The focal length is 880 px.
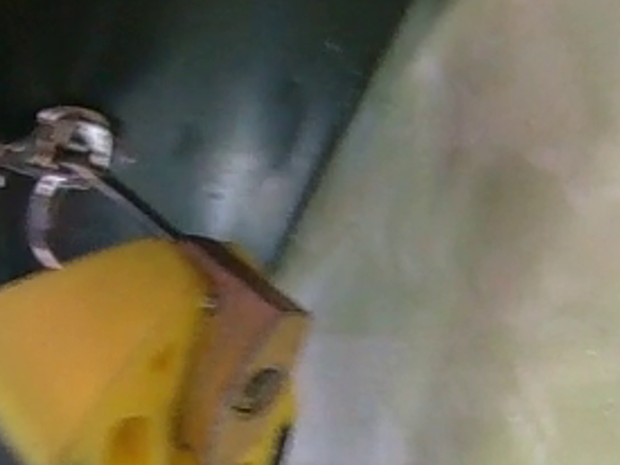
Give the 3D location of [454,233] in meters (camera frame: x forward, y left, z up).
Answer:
(0.179, -0.030, 0.000)

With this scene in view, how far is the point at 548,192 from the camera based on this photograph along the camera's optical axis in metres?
0.152

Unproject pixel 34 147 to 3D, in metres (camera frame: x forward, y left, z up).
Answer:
(0.167, 0.050, 0.015)

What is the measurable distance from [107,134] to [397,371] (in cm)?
8.1

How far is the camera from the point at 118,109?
0.561 ft

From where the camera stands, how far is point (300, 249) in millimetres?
251

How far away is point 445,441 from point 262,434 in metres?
0.045

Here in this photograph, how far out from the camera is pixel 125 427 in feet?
0.450

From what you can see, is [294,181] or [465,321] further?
[294,181]

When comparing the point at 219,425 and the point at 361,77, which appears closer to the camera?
the point at 219,425

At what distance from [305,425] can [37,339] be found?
12.5 cm

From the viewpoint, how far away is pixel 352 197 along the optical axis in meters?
0.222

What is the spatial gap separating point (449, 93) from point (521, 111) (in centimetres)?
2.5

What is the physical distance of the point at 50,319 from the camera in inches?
5.30

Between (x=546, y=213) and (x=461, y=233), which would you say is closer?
(x=546, y=213)

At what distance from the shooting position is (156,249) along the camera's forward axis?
0.142m

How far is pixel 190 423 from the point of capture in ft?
0.467

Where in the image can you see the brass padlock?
[246, 357]
